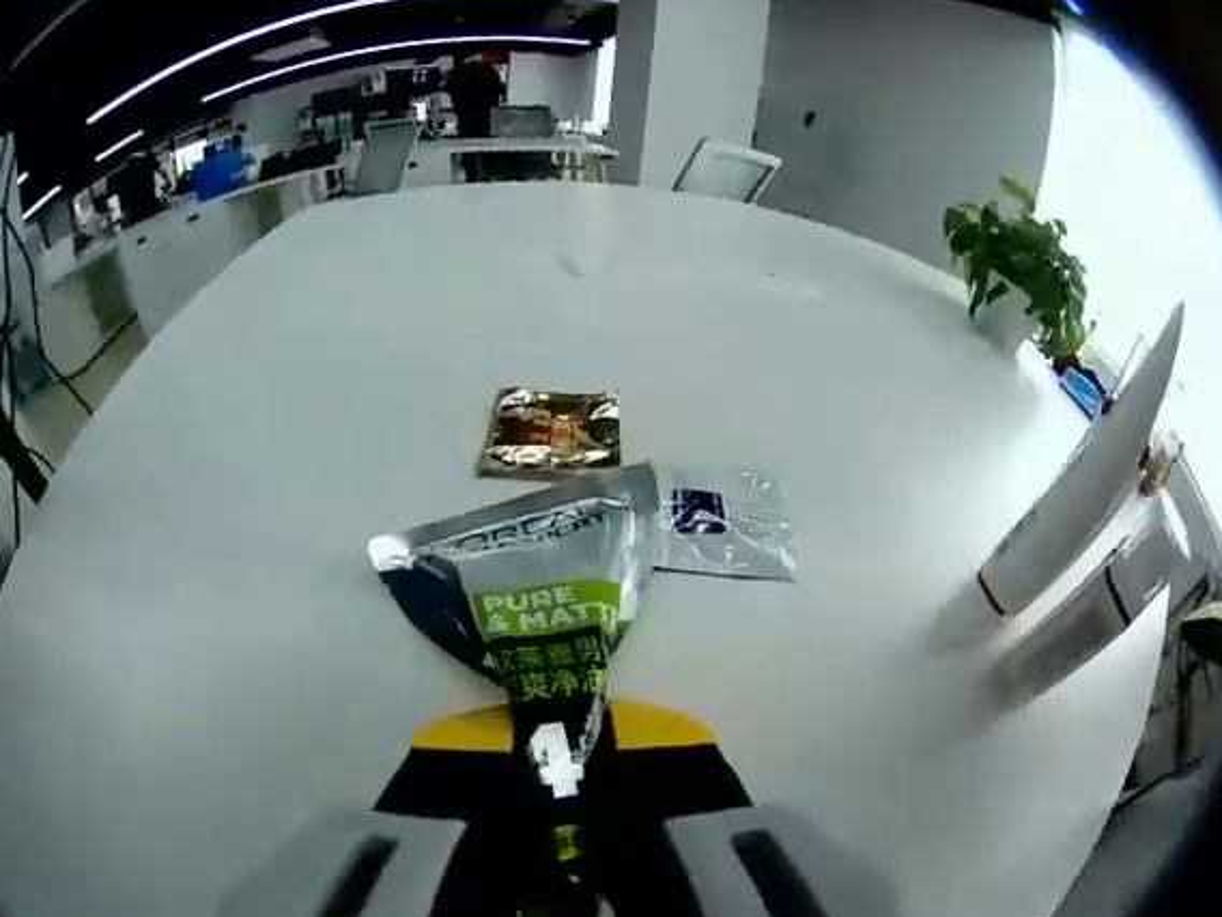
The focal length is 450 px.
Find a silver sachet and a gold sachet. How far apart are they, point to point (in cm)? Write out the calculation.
Silver sachet: pixel (723, 519), depth ≈ 18.9 cm
Gold sachet: pixel (551, 431), depth ≈ 22.1 cm
Difference across the image ≈ 8.6 cm
Depth difference = 22.1 - 18.9 = 3.2 cm
Total distance = √(difference across the image² + depth difference²) = √(8.6² + 3.2²) = 9.2 cm
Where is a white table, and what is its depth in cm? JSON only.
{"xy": [250, 584], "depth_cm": 15.3}
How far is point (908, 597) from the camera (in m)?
0.163
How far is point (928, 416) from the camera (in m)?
0.273
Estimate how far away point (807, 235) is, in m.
0.711
